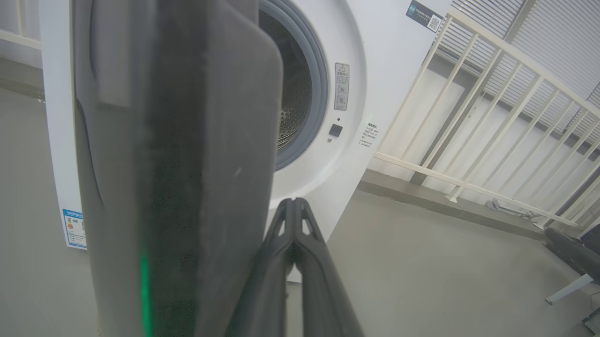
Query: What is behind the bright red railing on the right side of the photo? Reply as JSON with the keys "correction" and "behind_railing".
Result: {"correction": "The railing is white, not red.", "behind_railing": "windows with blinds"}
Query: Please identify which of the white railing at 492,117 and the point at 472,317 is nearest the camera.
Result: point at 472,317
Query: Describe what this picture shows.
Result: A tilted view of a white front-loading machine with a round door opening, partly hidden by a dark grey object up close, with a white railing and window blinds behind it on a grey floor.
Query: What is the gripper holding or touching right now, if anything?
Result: Nothing that can be seen
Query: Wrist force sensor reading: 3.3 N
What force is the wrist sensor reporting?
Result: The wrist sensor is reporting a force of 3.3 N.
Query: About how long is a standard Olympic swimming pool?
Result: An Olympic swimming pool is 50 metres long.
